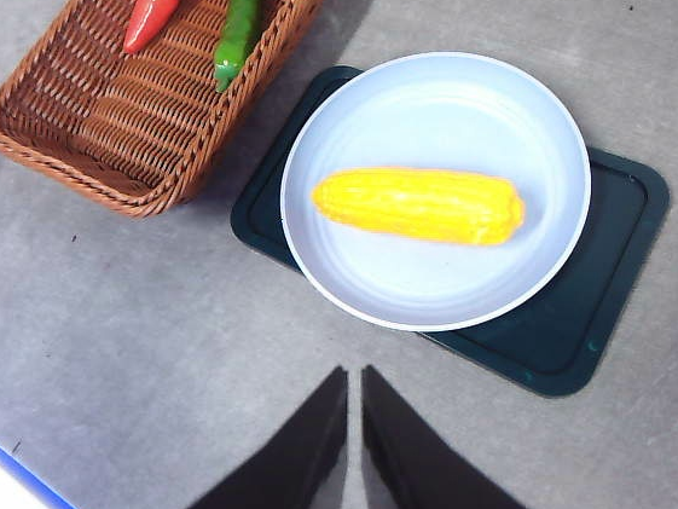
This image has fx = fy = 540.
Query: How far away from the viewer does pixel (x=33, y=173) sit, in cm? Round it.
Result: 47 centimeters
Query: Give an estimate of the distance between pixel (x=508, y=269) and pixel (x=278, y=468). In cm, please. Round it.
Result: 29 centimeters
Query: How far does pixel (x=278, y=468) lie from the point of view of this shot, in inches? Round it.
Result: 3 inches
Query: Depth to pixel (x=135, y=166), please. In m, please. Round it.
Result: 0.44 meters
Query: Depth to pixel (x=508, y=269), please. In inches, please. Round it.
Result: 14 inches
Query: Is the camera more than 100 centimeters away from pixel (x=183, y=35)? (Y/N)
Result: N
